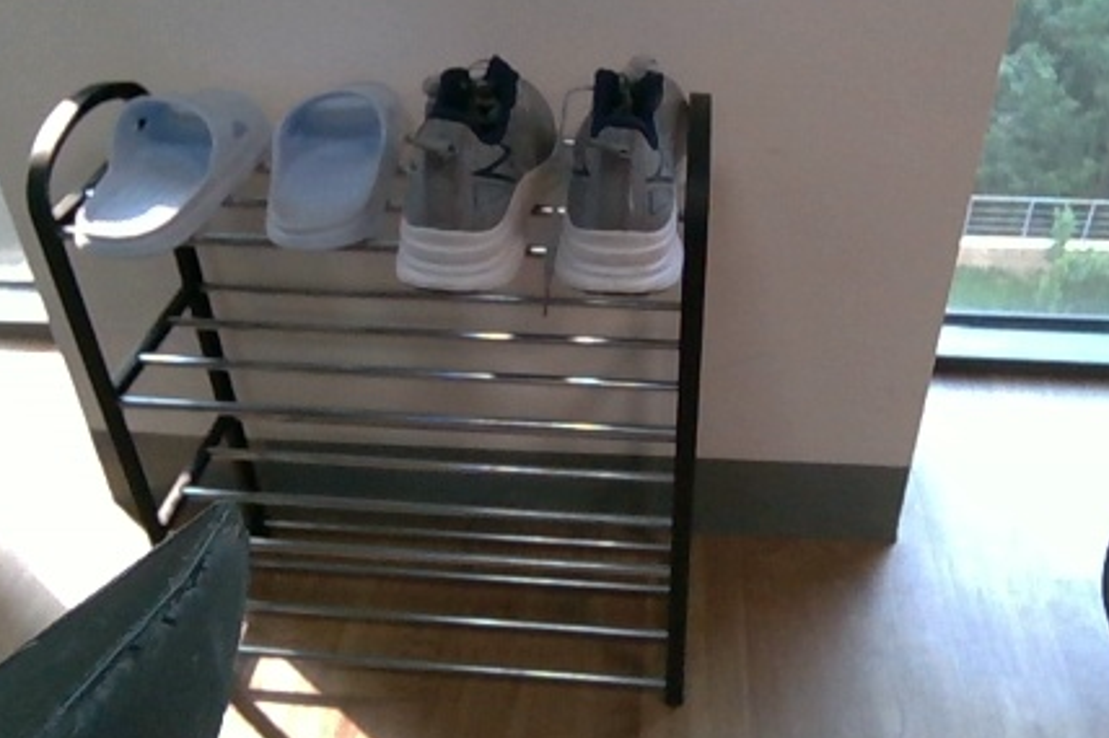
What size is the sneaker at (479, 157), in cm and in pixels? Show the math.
Real size ≈ 16.5 cm
Edge pixels: (447, 288), (504, 61)
Size in pixels = √((504 − 447)² + (288 − 61)²) = 234 px
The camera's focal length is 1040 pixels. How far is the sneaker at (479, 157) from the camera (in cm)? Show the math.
Depth = focal length × real size ÷ size in pixels = 1040 × 16.5 ÷ 234 = 73.3 cm
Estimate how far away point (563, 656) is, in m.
1.023
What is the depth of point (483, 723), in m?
0.955
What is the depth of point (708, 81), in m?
0.828
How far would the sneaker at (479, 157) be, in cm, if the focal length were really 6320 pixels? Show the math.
Depth = focal length × real size ÷ size in pixels = 6320 × 16.5 ÷ 234 = 445.6 cm
